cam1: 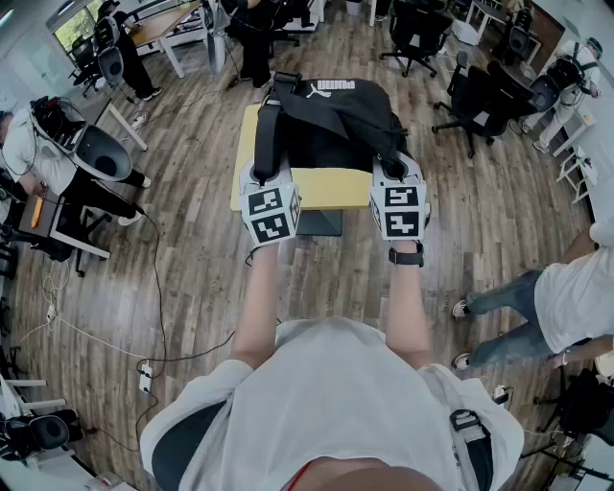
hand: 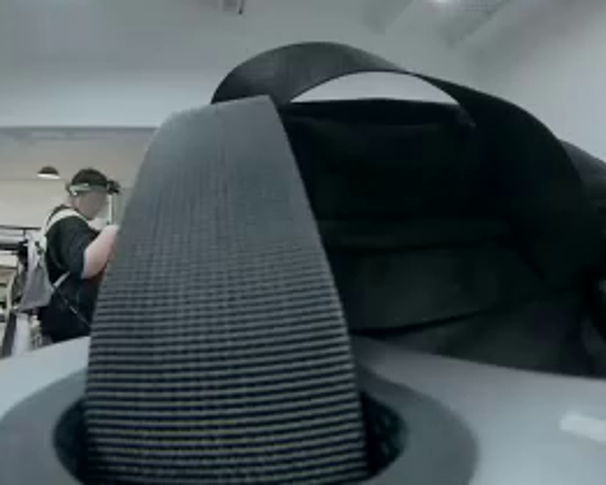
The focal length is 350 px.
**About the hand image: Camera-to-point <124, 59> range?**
2.88 metres

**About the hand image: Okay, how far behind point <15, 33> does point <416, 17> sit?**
1.17 metres

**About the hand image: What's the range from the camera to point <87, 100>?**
2.81 metres

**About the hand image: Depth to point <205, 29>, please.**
3.10 metres

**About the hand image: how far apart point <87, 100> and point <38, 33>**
1.04 metres

